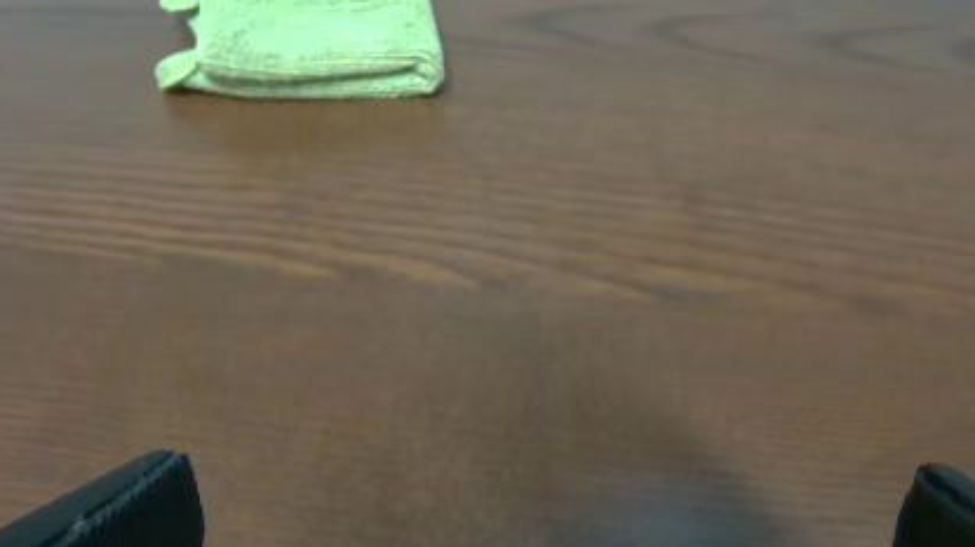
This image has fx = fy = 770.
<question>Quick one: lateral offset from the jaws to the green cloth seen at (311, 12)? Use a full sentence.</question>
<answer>The side-to-side move that centers the gripper on the green cloth seen at (311, 12) is 5 inches left.</answer>
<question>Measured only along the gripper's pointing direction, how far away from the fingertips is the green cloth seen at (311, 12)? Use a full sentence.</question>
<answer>Looking down the gripper's axis, the fingertips are behind the green cloth seen at (311, 12) by 15 inches.</answer>
